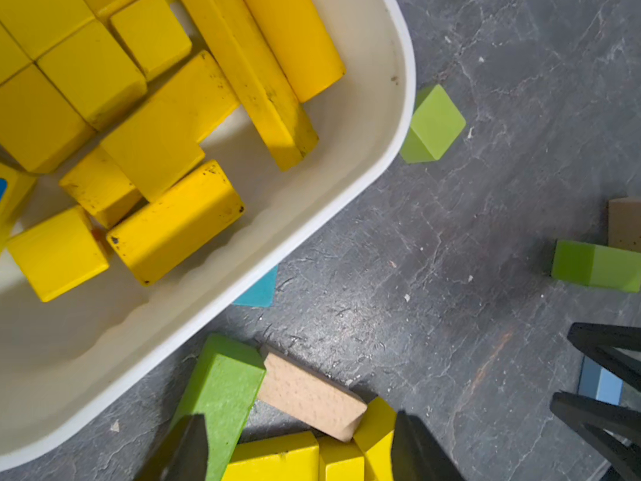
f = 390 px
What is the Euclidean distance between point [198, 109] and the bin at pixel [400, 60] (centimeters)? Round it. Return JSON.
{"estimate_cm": 10}
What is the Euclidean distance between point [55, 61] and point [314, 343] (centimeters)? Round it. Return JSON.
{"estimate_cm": 19}
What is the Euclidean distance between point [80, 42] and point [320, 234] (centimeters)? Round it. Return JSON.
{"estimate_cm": 15}
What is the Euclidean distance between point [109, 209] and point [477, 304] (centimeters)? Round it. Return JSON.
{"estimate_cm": 24}
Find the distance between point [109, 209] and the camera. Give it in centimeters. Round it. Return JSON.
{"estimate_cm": 17}
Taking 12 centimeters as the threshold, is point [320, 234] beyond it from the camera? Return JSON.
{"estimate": true}
